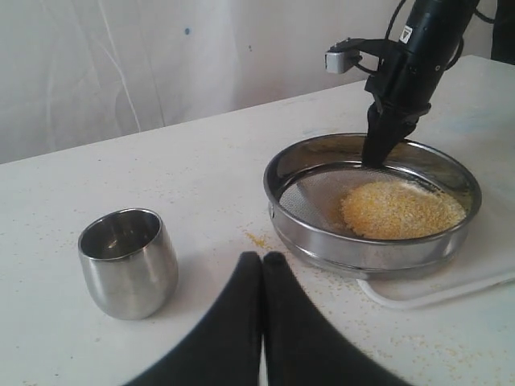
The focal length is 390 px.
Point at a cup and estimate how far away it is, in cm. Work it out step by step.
Pixel: (127, 261)
Opposite edges: (112, 212), (147, 317)
Size in pixels = √((147 − 112)² + (317 − 212)²) = 111 px
True size ≈ 9.4 cm
Distance = focal length × true size / size in pixels = 390 × 9.4 / 111 = 33.0 cm
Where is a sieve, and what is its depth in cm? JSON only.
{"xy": [362, 244], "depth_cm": 33.7}
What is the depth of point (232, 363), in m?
0.065
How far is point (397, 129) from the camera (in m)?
0.433
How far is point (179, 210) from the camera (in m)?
0.479
